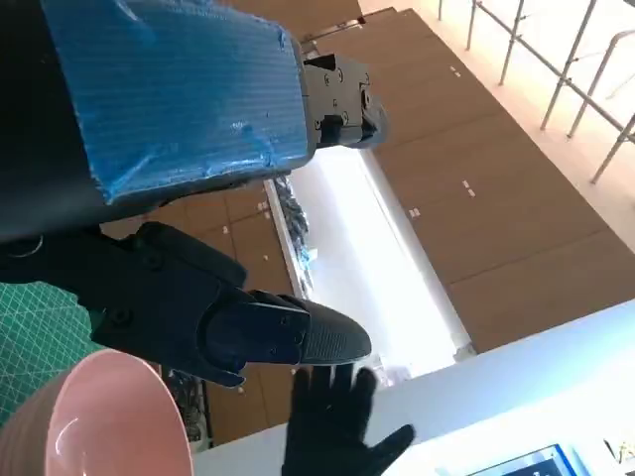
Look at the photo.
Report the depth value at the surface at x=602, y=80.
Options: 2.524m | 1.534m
2.524m
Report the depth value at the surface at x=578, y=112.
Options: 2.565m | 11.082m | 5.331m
2.565m
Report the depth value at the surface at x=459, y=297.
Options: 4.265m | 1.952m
1.952m
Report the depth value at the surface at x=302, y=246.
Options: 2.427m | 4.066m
2.427m
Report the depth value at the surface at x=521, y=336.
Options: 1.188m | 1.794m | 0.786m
1.794m
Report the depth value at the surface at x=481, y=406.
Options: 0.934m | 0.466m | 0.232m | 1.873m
0.934m
